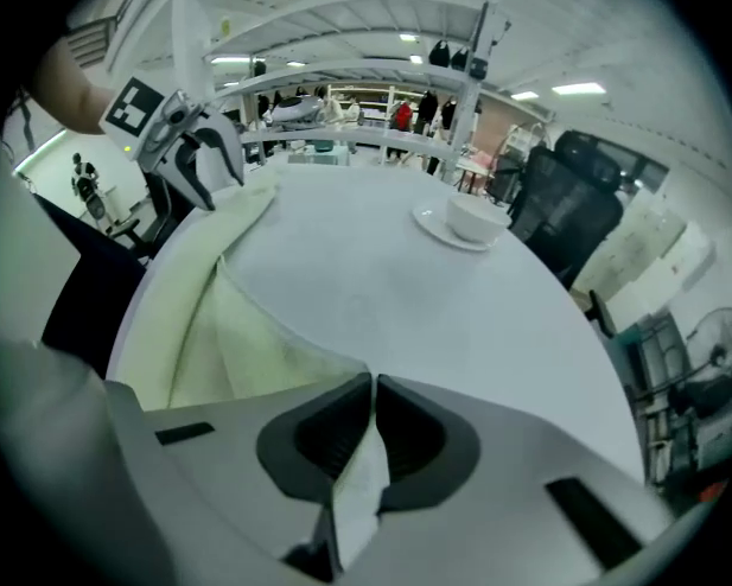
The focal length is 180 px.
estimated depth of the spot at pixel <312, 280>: 7.5 in
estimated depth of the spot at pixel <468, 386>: 5.1 in
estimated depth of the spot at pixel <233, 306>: 6.5 in
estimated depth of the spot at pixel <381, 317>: 6.6 in
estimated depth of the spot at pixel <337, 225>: 10.0 in
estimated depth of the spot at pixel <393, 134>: 35.6 in
